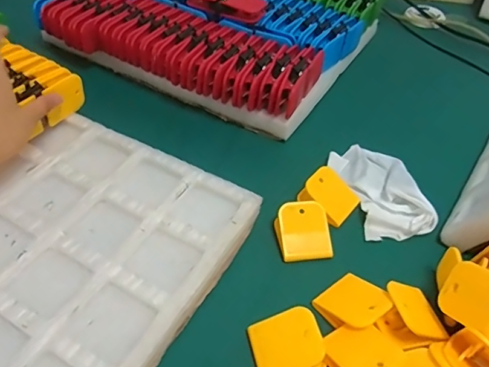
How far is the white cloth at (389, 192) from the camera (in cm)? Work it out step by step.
Opposite edges: (353, 144), (403, 240)
Real size ≈ 11.9 cm
Apparent size = √((403 − 353)² + (240 − 144)²) = 108 px
Focal length ≈ 450 px
Distance from the camera = focal length × real size / apparent size = 450 × 11.9 / 108 = 49.6 cm
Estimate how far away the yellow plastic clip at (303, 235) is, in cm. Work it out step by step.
Opposite edges: (302, 201), (302, 261)
Real size ≈ 5.9 cm
Apparent size = 261 − 201 = 60 px
Distance from the camera = focal length × real size / apparent size = 450 × 5.9 / 60 = 44.2 cm
